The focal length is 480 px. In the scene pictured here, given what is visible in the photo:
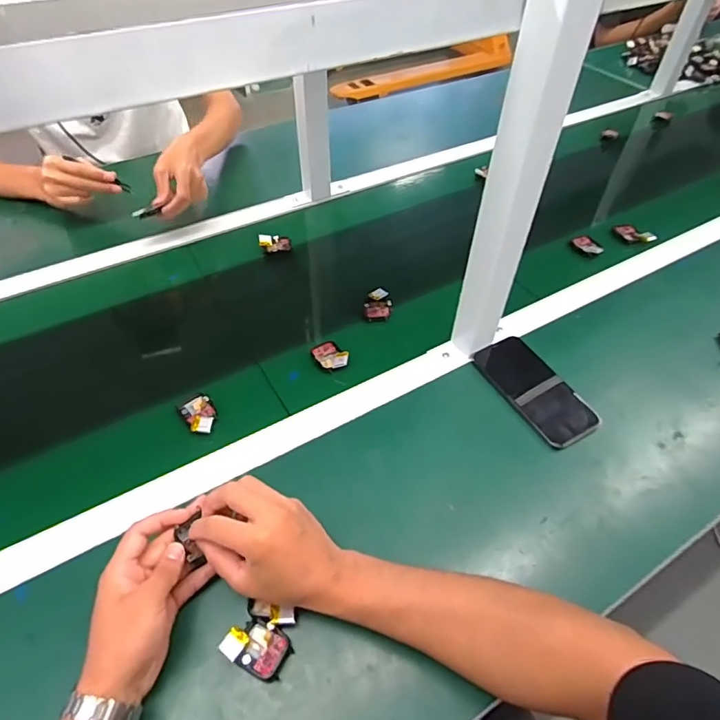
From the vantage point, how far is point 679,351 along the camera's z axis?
633mm

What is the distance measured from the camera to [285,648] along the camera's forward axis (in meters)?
0.408

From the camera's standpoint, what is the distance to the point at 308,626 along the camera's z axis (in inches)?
16.90

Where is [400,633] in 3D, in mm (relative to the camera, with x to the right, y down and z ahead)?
(33, 219, 388)

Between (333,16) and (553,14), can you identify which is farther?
(553,14)

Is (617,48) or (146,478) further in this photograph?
(617,48)

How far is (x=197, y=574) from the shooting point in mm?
432

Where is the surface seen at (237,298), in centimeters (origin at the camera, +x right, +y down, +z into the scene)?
(-33.9, -17.0, 133.7)

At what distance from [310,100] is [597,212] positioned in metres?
0.975

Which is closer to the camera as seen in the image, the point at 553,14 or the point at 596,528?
the point at 553,14

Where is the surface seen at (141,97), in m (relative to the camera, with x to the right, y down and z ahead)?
(-0.125, -0.150, 0.276)

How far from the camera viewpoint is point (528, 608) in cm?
37.1

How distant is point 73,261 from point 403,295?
60.7 centimetres

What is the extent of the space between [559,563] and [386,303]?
15.11 inches

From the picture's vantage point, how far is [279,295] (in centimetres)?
133.9

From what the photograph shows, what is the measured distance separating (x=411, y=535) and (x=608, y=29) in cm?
162.4

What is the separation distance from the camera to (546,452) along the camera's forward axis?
0.536 metres

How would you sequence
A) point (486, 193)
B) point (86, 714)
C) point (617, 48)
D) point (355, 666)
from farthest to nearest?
point (617, 48) → point (486, 193) → point (355, 666) → point (86, 714)

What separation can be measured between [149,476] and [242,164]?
682 mm

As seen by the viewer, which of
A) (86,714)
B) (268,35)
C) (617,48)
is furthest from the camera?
(617,48)

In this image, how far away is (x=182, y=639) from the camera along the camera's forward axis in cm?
42.2

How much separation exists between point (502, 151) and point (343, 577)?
1.313 ft

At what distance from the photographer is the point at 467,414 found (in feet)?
1.859
